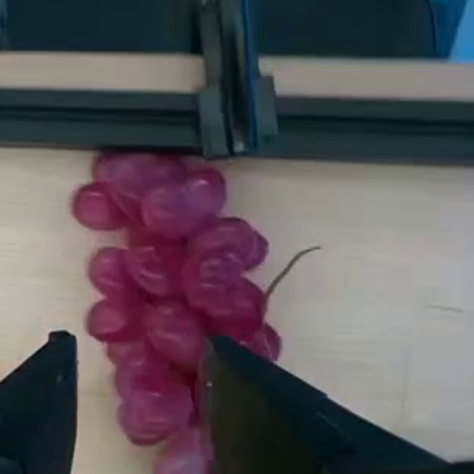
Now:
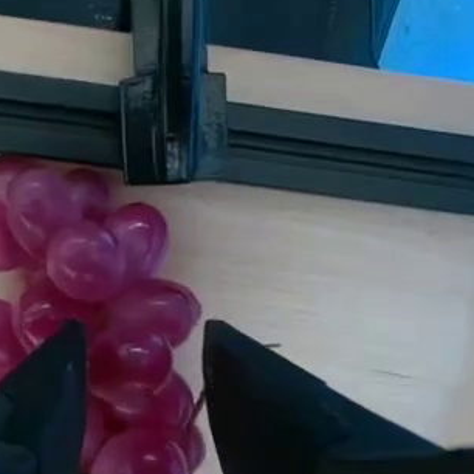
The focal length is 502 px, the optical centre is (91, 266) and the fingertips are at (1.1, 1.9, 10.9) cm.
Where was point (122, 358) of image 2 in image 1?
[207, 275]
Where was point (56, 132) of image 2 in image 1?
[152, 128]
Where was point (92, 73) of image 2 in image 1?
[174, 85]
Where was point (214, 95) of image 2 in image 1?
[266, 91]
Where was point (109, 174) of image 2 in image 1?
[194, 157]
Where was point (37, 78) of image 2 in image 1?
[135, 92]
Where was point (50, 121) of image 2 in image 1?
[146, 121]
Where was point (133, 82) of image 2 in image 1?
[206, 88]
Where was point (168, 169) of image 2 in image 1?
[235, 147]
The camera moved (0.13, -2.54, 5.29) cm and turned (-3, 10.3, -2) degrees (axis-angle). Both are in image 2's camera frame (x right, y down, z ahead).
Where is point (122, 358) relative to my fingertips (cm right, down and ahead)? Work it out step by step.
Same point in image 1: (207, 275)
Lens distortion: small
Corrected for the turn = (207, 275) rotated by (3, -10.3, 2) degrees = (115, 251)
Parallax in y = 251 - 358 = -107 px
Pixels from centre = 251 - 266 = -15 px
Depth = (focal length · move down - pixels from centre · move ahead) / parallax = (502 · (-2.54) - (-15) · 5.29) / (-107) = (-1275.08 - (-79.35)) / (-107) = -1195.73 / (-107) = 11.2 cm
Right of the camera = (x - centre x) · depth / focal length = (122 - 91) · 11.2 / 502 = 0.7 cm
Down from the camera = (y - centre y) · depth / focal length = (358 - 266) · 11.2 / 502 = 2.1 cm
Offset = (right, down, depth) - fingertips = (0.7, 2.1, 11.2) - (1.1, 1.9, 10.9) = (-0.4, 0.2, 0.3) cm
Is that point where the fingertips would close? yes
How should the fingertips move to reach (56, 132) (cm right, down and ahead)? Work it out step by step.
Same point in image 1: (152, 128)
Lens distortion: small
Corrected for the turn = (152, 128) rotated by (3, -10.3, 2) degrees = (67, 101)
Parallax in y = 101 - 132 = -31 px
Pixels from centre = 101 - 266 = -165 px
Depth = (focal length · move down - pixels from centre · move ahead) / parallax = (502 · (-2.54) - (-165) · 5.29) / (-31) = (-1275.08 - (-872.85)) / (-31) = -402.23 / (-31) = 13.0 cm
Right of the camera = (x - centre x) · depth / focal length = (56 - 91) · 13.0 / 502 = -0.9 cm
Down from the camera = (y - centre y) · depth / focal length = (132 - 266) · 13.0 / 502 = -3.5 cm
Offset = (right, down, depth) - fingertips = (-0.9, -3.5, 13.0) - (1.1, 1.9, 10.9) = (-2.0, -5.4, 2.1) cm
Is that point where the fingertips would close? no
